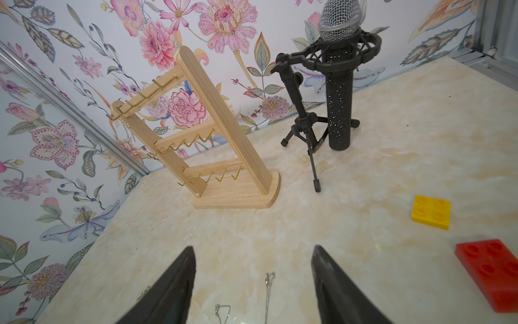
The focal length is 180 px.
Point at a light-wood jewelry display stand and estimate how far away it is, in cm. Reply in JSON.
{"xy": [249, 190], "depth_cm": 40.7}
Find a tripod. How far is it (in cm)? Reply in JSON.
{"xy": [292, 79], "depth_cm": 29.2}
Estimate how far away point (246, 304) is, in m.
0.265
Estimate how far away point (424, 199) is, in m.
0.230
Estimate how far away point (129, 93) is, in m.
0.638
